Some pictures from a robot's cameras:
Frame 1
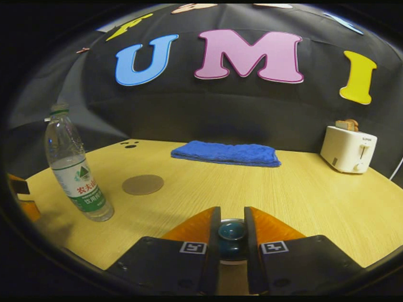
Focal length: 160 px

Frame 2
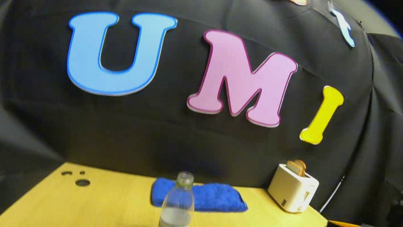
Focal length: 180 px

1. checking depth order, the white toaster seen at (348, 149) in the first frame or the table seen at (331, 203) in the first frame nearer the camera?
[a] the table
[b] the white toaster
[a] the table
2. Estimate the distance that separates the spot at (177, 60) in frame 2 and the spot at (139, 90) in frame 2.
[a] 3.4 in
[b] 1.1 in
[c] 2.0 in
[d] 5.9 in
[d] 5.9 in
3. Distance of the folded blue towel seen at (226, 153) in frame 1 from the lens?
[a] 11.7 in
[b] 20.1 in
[b] 20.1 in
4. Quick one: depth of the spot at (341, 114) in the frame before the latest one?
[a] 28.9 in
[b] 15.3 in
[b] 15.3 in
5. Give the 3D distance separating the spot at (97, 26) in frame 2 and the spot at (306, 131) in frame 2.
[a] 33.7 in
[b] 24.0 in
[a] 33.7 in
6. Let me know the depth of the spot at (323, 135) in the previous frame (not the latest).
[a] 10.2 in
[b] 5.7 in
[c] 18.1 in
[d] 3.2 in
[c] 18.1 in
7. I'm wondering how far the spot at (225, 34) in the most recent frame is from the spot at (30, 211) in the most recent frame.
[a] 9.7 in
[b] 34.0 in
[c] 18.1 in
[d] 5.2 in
[b] 34.0 in
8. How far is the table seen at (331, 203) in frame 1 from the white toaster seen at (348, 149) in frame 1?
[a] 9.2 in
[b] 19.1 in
[a] 9.2 in
